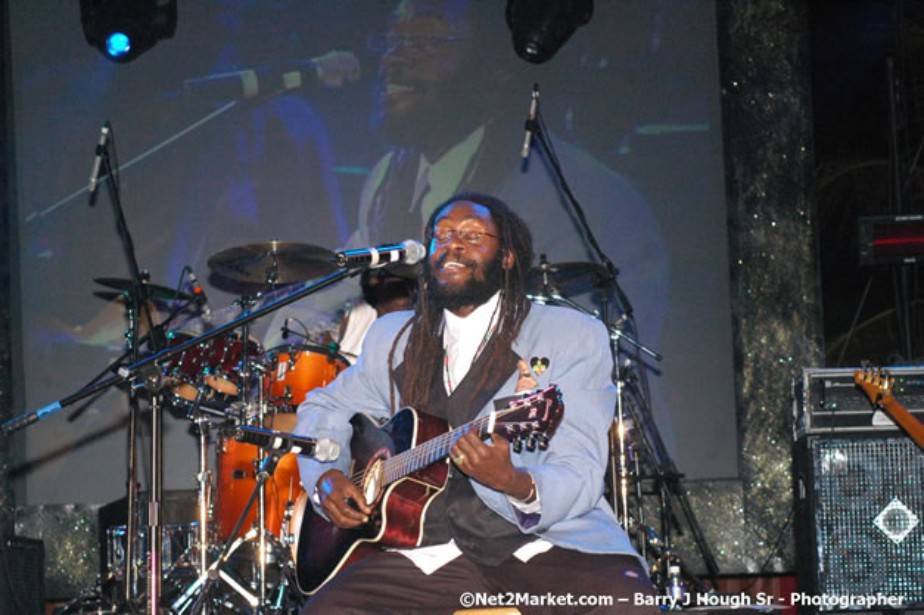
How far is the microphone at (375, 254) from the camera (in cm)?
336.7
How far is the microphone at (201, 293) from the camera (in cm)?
664.5
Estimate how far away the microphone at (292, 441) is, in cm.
327.5
